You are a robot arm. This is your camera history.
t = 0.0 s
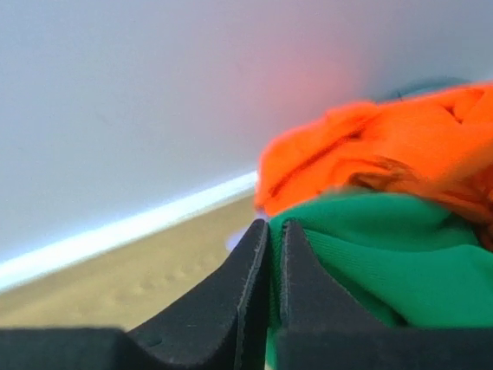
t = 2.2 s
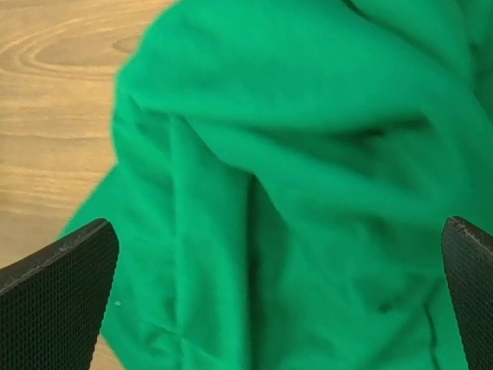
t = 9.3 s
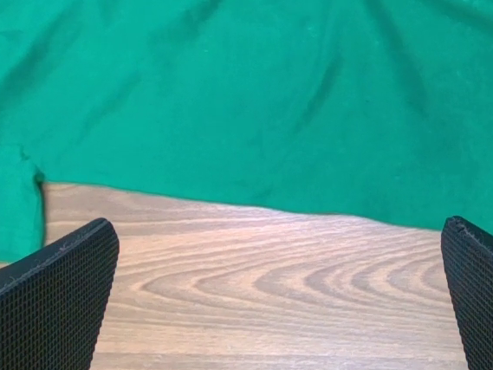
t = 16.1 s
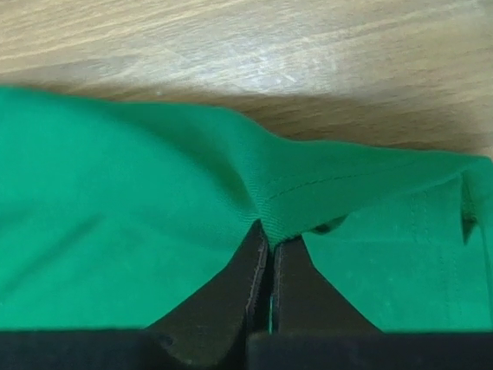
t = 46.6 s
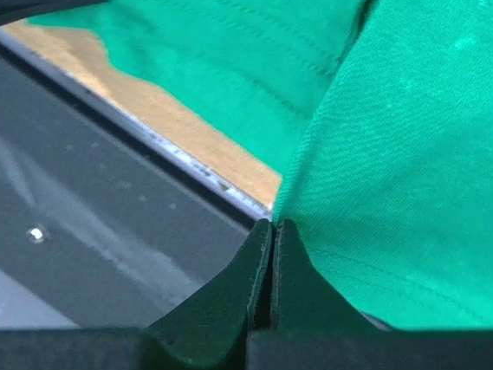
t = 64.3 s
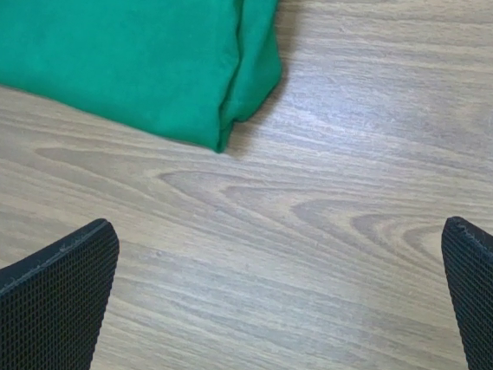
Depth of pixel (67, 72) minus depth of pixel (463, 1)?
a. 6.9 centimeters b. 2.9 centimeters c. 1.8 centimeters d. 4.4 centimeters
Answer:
a. 6.9 centimeters
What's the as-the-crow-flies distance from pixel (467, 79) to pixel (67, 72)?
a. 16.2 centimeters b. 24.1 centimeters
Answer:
b. 24.1 centimeters
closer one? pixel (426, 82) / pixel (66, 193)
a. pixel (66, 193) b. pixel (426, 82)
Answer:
b. pixel (426, 82)
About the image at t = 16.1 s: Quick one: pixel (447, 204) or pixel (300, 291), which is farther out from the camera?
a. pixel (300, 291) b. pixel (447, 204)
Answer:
b. pixel (447, 204)
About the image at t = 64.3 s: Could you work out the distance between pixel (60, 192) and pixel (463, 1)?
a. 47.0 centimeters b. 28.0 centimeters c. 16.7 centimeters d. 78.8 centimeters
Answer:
b. 28.0 centimeters
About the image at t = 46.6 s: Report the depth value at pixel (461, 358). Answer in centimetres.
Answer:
3.2 centimeters
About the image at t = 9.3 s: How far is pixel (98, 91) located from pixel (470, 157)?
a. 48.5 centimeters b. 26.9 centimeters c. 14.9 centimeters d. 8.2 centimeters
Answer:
b. 26.9 centimeters
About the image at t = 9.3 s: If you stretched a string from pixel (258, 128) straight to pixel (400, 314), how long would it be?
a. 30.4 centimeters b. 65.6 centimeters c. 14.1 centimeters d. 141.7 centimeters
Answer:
c. 14.1 centimeters
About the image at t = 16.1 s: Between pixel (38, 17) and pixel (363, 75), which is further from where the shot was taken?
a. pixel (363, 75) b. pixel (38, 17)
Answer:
b. pixel (38, 17)
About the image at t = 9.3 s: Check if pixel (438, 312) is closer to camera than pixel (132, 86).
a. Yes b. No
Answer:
a. Yes
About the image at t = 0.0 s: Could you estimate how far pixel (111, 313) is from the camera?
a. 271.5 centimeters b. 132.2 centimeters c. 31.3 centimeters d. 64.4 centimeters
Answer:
d. 64.4 centimeters
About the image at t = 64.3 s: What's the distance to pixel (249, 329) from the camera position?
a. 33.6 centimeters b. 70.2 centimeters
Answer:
a. 33.6 centimeters
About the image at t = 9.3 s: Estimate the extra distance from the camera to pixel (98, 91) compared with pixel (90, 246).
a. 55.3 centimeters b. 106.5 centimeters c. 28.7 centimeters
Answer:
c. 28.7 centimeters
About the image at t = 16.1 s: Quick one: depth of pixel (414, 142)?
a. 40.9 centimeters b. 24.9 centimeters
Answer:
b. 24.9 centimeters
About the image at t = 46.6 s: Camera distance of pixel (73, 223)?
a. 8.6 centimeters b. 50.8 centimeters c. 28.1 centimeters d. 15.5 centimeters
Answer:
c. 28.1 centimeters
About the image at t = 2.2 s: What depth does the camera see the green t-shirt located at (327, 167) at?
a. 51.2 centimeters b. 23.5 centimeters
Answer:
b. 23.5 centimeters
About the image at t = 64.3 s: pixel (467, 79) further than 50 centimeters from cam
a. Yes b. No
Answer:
b. No
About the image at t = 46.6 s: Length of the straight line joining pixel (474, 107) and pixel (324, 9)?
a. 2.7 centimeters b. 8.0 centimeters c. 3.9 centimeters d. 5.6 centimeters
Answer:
d. 5.6 centimeters
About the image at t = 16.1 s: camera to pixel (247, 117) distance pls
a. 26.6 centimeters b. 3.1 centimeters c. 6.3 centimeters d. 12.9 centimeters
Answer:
a. 26.6 centimeters
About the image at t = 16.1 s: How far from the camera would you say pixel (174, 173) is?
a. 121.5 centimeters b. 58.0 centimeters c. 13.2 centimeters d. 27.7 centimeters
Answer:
d. 27.7 centimeters
